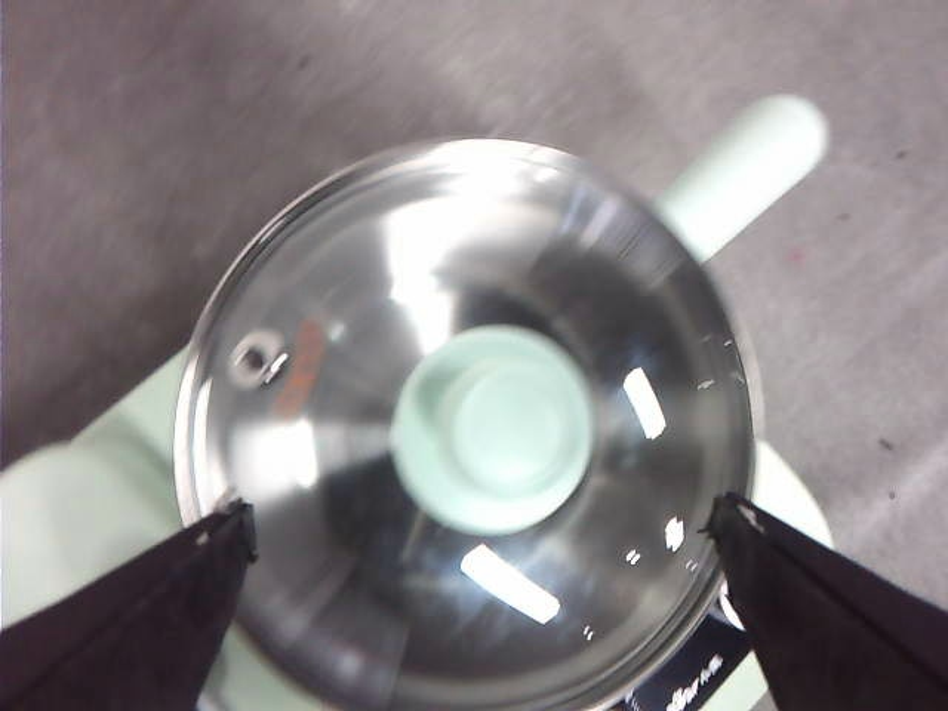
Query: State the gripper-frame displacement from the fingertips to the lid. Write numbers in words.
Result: one centimetre to the left, two centimetres up and three centimetres forward
